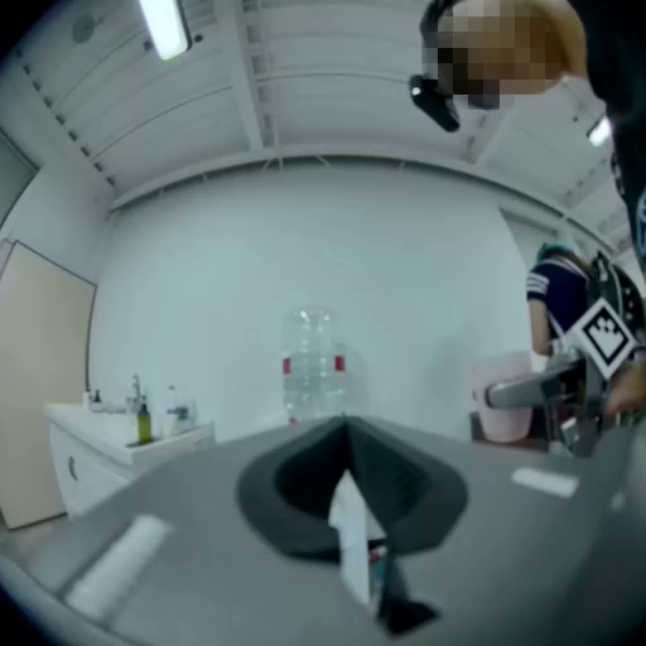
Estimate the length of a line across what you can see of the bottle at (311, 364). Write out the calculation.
Actual size ≈ 22.5 cm
Opposite edges: (282, 366), (345, 363)
Size in the image = √((345 - 282)² + (366 - 363)²) = 63 px
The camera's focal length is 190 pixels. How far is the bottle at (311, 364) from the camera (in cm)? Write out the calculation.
Distance from the camera = focal length × actual size / size in the image = 190 × 22.5 / 63 = 67.9 cm
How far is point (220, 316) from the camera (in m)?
0.960
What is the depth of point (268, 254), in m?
1.103
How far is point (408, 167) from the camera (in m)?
1.541
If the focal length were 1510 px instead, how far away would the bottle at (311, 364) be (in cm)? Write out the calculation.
Distance from the camera = focal length × actual size / size in the image = 1510 × 22.5 / 63 = 539.3 cm
